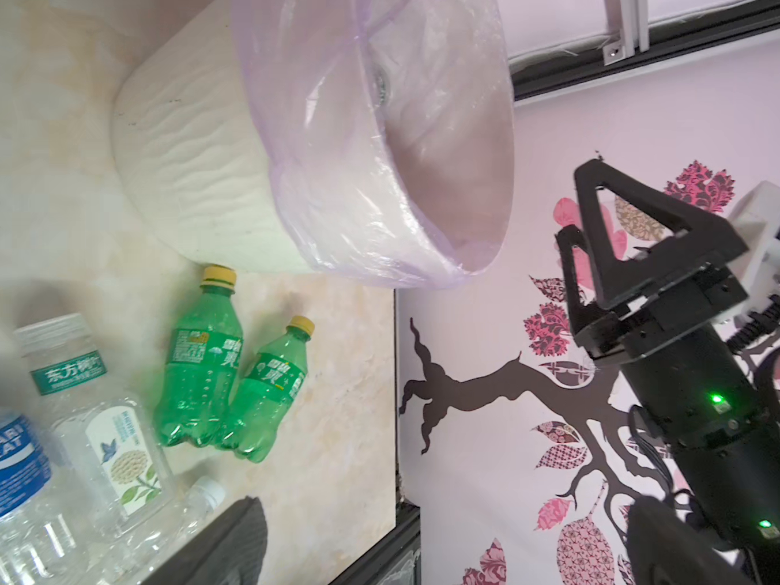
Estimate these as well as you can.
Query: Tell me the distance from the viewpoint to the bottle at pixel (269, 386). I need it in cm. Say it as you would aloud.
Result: Forty-two centimetres
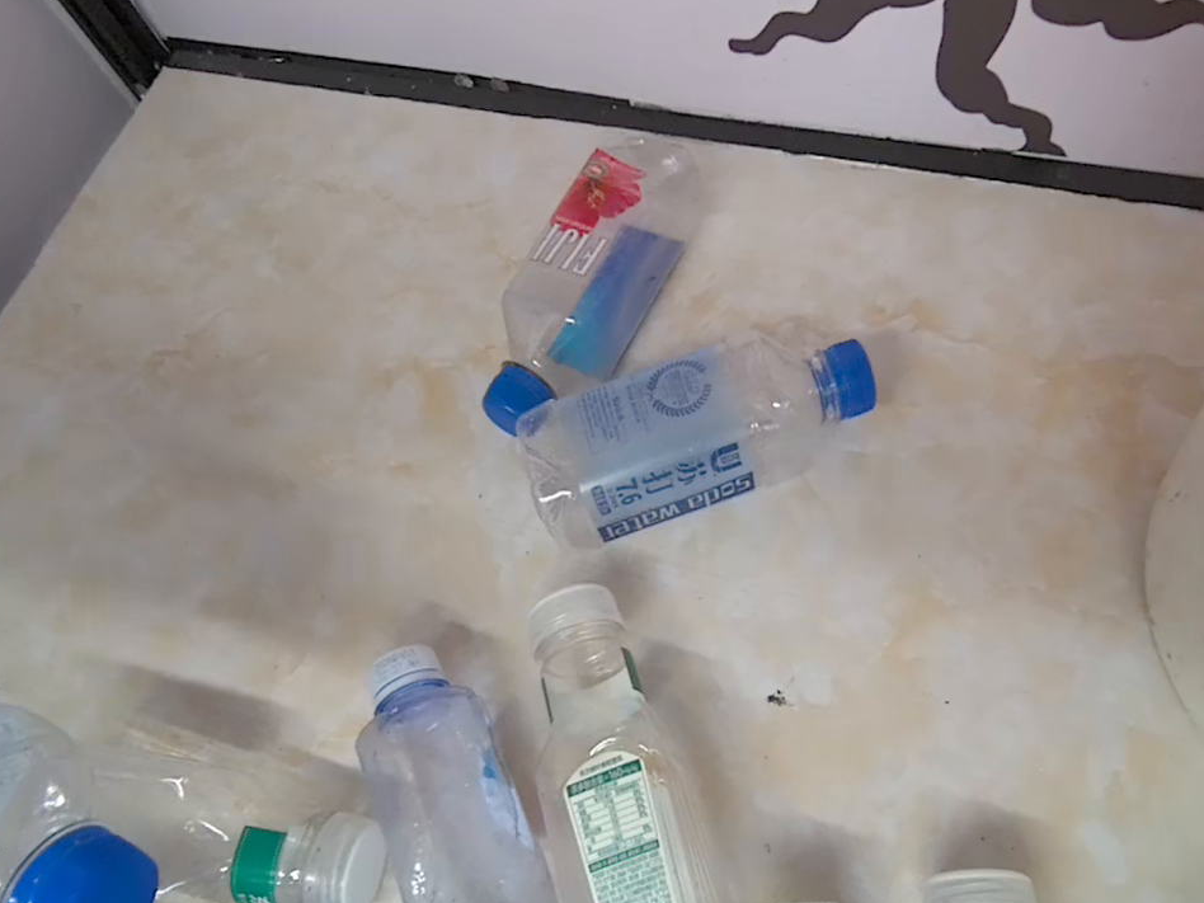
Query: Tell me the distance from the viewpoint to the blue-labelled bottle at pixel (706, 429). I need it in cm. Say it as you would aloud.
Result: Thirty-seven centimetres
